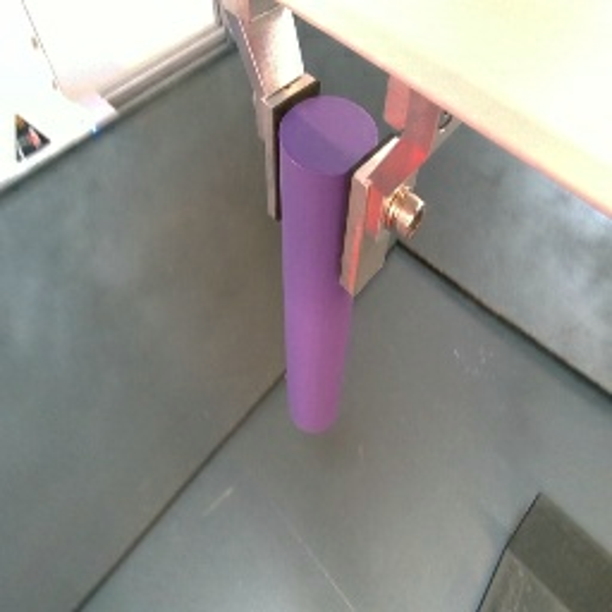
**Which of the two, pixel (594,230) or pixel (60,309), is further from the camera?**
That would be pixel (594,230).

**From the camera's point of view, which is nearer: pixel (228,531) or pixel (44,92)?**
Should be pixel (228,531).

**Tell me the distance between the camera and pixel (166,120). A rough figure will do.**
The camera is 12 in from pixel (166,120).

**Tell me how far into the scene pixel (187,213) sits, measured from the camera. A rough figure will do.**
Depth: 12 in.

**From the camera's point of view, is pixel (68,206) more than 5.3 in away?**
yes

